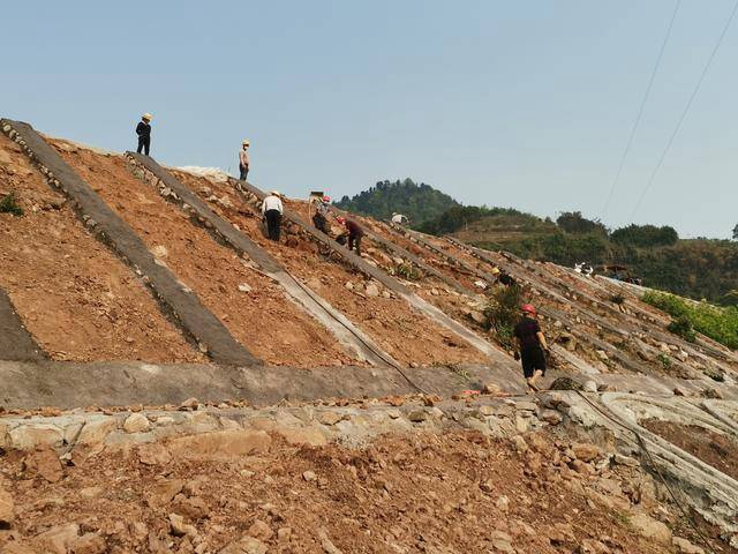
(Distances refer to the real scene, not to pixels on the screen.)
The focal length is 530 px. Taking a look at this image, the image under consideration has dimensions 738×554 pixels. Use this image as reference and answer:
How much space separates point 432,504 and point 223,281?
576 cm

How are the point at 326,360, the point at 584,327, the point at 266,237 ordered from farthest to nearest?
the point at 584,327 → the point at 266,237 → the point at 326,360

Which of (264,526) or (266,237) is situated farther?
(266,237)

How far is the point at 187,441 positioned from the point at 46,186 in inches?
294

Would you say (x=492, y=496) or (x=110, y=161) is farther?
(x=110, y=161)

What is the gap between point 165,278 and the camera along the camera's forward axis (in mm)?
8023

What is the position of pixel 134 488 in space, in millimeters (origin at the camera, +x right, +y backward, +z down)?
(-1506, -3432, 1358)

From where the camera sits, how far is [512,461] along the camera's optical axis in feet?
18.2

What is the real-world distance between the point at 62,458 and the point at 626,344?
14554 millimetres

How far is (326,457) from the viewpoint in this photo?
14.5 ft

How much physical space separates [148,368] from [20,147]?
7.46 meters

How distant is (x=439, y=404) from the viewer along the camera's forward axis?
20.4 feet

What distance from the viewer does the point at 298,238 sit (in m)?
12.9

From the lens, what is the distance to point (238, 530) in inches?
127

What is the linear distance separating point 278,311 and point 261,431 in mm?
4355

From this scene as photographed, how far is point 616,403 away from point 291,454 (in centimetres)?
478

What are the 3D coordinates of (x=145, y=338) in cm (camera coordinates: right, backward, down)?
(-276, -660, 76)

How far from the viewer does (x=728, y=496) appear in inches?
213

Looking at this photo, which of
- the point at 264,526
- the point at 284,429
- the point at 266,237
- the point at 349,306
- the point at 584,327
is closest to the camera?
the point at 264,526

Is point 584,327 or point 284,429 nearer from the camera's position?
point 284,429

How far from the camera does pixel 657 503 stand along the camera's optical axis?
18.2 feet

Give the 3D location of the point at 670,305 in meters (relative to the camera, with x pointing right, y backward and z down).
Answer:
(12.86, -22.80, 1.20)

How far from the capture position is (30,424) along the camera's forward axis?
3.76 meters
